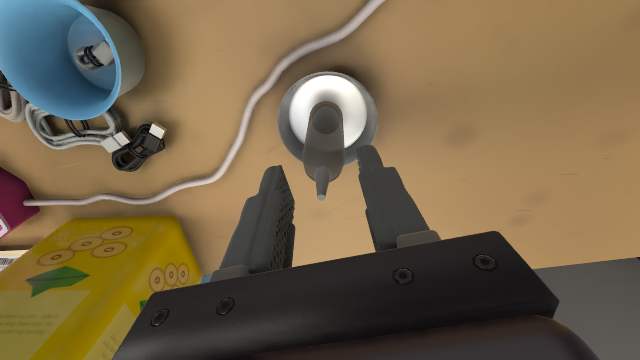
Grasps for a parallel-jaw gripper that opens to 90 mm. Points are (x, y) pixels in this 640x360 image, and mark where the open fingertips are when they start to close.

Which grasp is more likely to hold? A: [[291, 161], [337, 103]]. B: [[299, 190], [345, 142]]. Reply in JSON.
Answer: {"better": "B", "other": "slips"}

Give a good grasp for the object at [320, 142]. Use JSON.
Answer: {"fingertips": [[280, 173], [367, 161]]}

